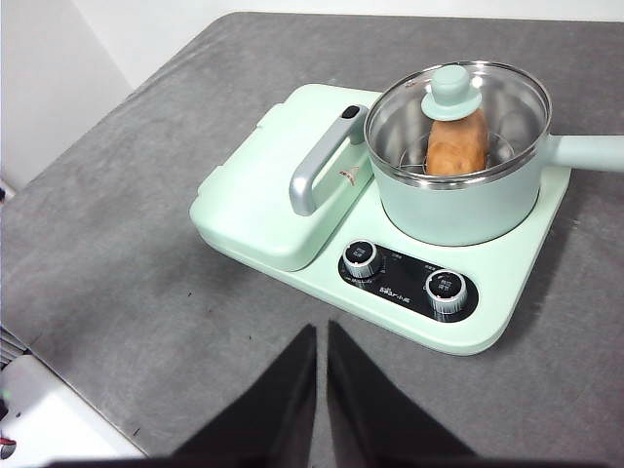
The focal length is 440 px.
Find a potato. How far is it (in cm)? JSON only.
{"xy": [457, 146], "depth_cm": 37.6}
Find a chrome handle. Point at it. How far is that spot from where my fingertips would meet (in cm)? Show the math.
Where the fingertips would meet: pixel (323, 338), depth ≈ 12.3 cm
Chrome handle: pixel (317, 166), depth ≈ 43.1 cm
Ahead = object depth − fingertip depth = 43.1 − 12.3 = 30.8 cm
Right of the fingertips ≈ -0.3 cm
Down from the fingertips ≈ -9.5 cm
Distance = √(ahead² + right² + down²) = √(30.8² + (-0.3)² + (-9.5)²) = 32.2 cm
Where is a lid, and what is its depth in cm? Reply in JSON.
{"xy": [507, 97], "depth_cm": 39.9}
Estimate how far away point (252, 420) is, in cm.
7.6
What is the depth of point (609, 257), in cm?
41.9
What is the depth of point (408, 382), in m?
0.399
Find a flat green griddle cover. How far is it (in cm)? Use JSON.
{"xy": [264, 186], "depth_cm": 48.5}
